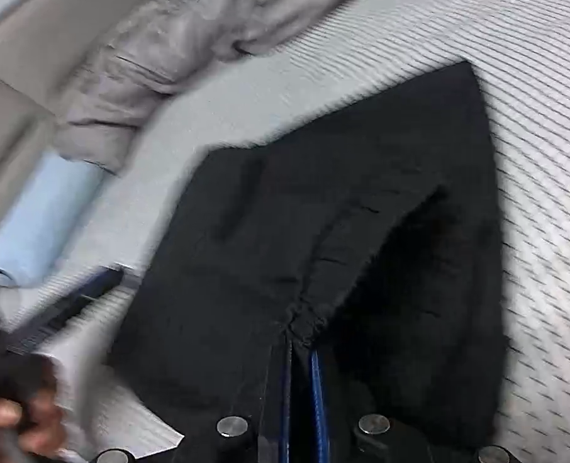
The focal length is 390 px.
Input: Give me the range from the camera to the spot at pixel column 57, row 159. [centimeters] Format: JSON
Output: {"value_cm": 89}
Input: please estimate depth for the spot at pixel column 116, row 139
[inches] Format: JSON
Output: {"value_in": 35}
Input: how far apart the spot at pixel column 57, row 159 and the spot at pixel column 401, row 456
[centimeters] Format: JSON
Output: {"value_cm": 107}
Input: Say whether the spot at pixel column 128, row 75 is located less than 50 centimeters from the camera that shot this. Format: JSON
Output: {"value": false}
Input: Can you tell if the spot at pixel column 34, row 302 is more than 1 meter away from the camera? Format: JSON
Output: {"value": false}
